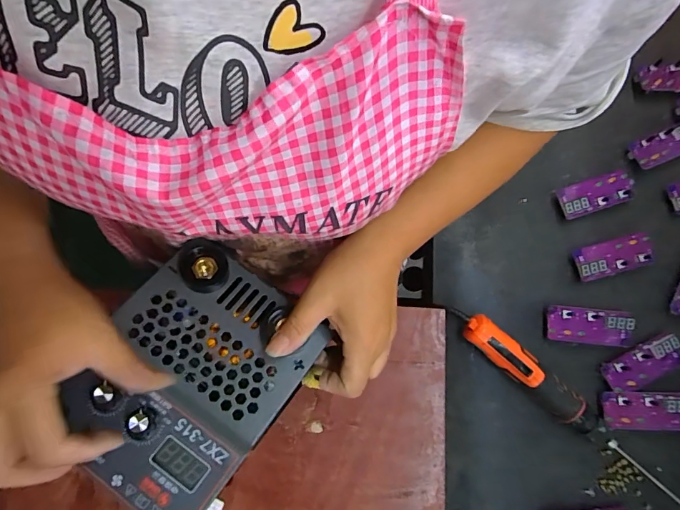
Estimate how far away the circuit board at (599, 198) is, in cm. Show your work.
Endpoints: (558, 207), (633, 181)
Physical span ≈ 12.0 cm
Span in the image = √((633 - 558)² + (207 - 181)²) = 79 px
Focal length ≈ 420 px
Distance from the camera = focal length × physical span / span in the image = 420 × 12.0 / 79 = 63.8 cm
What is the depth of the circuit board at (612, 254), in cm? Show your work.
Endpoints: (574, 267), (651, 245)
Physical span ≈ 11.4 cm
Span in the image = √((651 - 574)² + (267 - 245)²) = 80 px
Distance from the camera = focal length × physical span / span in the image = 420 × 11.4 / 80 = 59.9 cm
